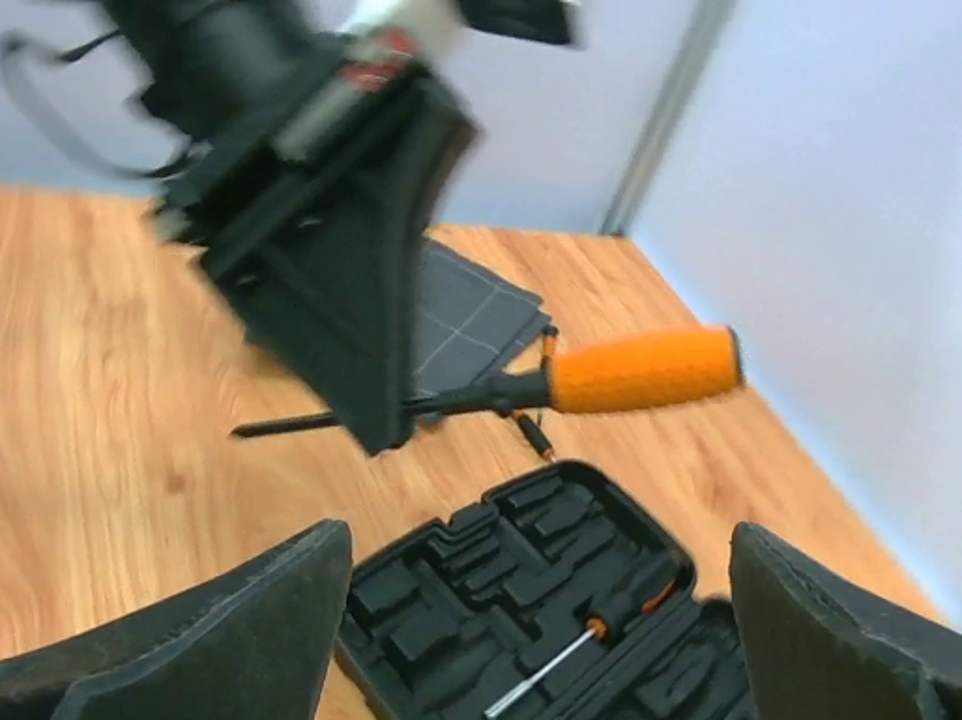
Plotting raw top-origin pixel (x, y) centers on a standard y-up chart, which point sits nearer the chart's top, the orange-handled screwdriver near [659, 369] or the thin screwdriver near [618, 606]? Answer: the thin screwdriver
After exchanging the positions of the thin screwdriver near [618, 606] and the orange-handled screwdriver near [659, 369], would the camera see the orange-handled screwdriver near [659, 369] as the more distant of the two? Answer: yes
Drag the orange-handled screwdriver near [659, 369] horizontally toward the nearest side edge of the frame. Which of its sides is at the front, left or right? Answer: right
